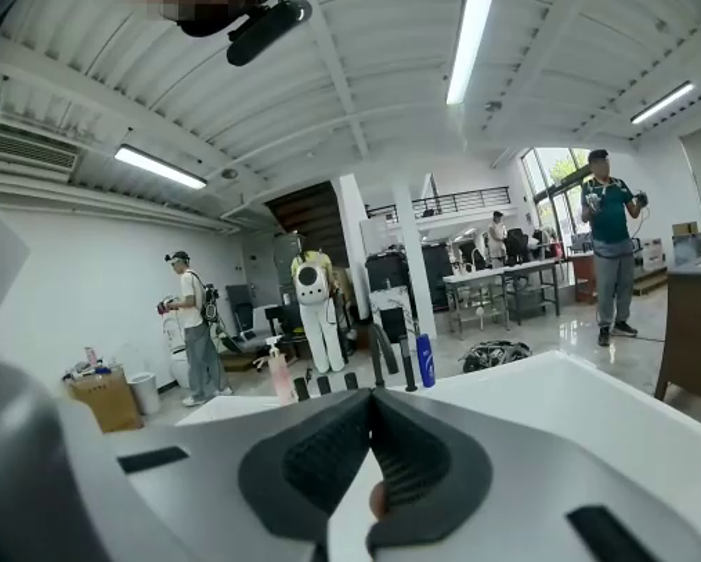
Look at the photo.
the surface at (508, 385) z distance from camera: 0.55m
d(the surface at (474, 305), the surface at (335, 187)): 3.01m
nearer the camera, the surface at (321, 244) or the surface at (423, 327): the surface at (423, 327)
